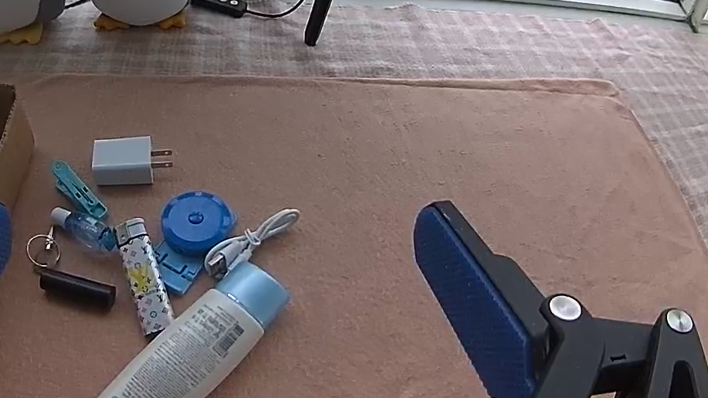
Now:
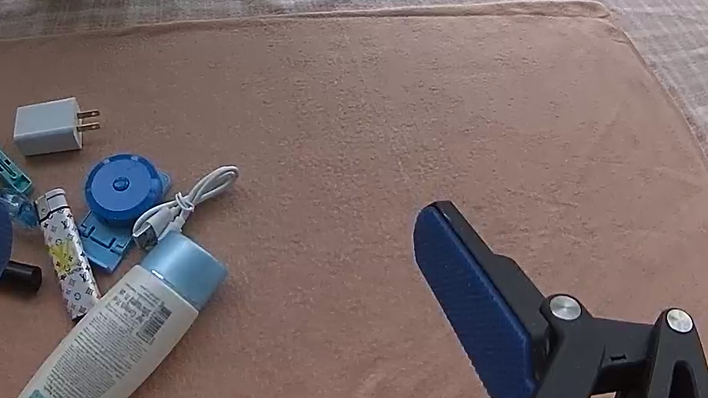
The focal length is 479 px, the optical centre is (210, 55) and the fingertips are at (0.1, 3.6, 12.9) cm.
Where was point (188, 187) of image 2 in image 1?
[254, 224]
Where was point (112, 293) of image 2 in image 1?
[190, 312]
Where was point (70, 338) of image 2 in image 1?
[149, 350]
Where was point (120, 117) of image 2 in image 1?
[190, 157]
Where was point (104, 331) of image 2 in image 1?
[183, 344]
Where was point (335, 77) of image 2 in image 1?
[379, 138]
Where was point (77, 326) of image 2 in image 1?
[156, 340]
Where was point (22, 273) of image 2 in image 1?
[99, 292]
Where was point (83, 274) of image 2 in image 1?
[160, 295]
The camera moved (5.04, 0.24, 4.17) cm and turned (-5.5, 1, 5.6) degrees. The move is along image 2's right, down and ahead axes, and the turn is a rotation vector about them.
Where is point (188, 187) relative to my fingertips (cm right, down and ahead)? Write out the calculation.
In image 1: (254, 224)
Lens distortion: small
Without the rotation = (254, 224) rotated by (5.5, -1, -5.6) degrees = (258, 169)
Shift in x = 258 − 188 = 70 px
Pixels from centre = 258 − 210 = 48 px
Depth = (focal length × move right − pixels from centre × move ahead) ÷ shift = (479 × 5.04 − 48 × 4.17) ÷ 70 = (2414.16 − 200.16) ÷ 70 = 2214 ÷ 70 = 31.6 cm
Right of the camera ≈ -1.5 cm
Down from the camera ≈ 8.9 cm
Offset = (right, down, depth) − fingertips = (-1.5, 8.9, 31.6) − (0.1, 3.6, 12.9) = (-1.6, 5.3, 18.7) cm
Between the fingers? no
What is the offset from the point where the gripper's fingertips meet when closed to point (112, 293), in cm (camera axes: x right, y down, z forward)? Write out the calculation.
In image 1: (190, 312)
Lens distortion: too large to triangulate
Depth ≈ 23.2 cm
Right of the camera ≈ -5.3 cm
Down from the camera ≈ 12.8 cm
Offset = (right, down, depth) − fingertips = (-5.3, 12.8, 23.2) − (0.1, 3.6, 12.9) = (-5.4, 9.2, 10.3) cm
Between the fingers? no
